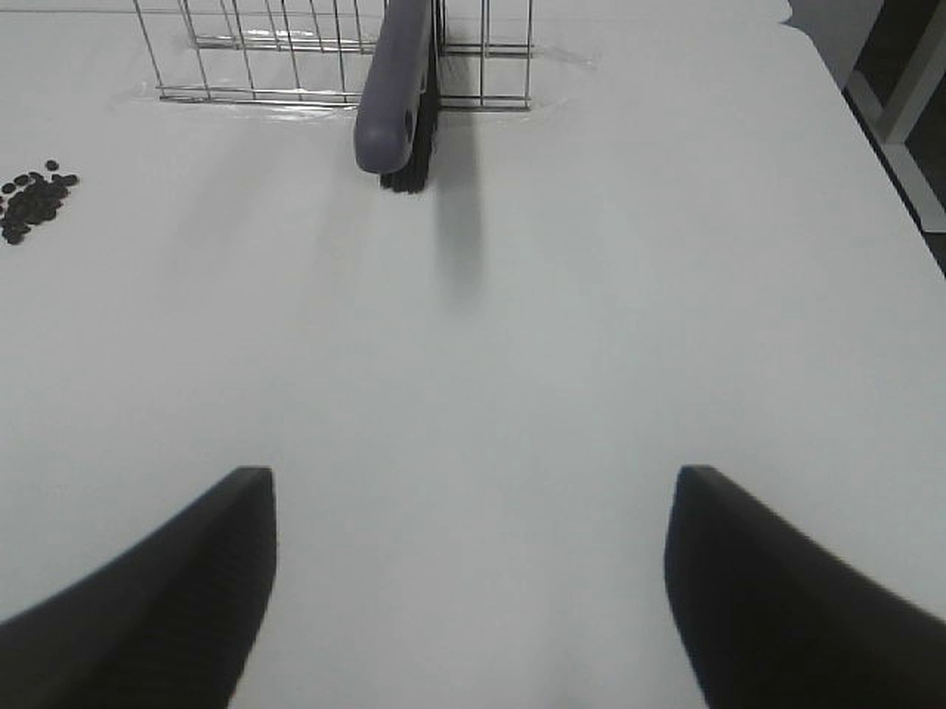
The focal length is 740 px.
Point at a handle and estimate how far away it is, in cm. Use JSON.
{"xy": [386, 124], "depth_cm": 35.6}
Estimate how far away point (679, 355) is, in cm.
43.9
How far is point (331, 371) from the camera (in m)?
0.43
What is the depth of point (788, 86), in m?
0.62
